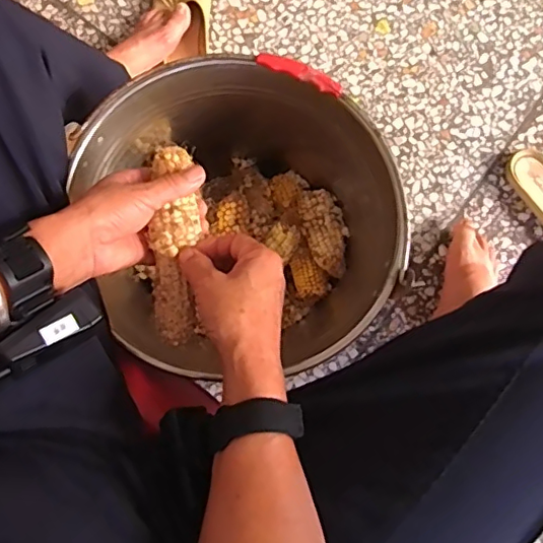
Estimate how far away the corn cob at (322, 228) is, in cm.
71.7
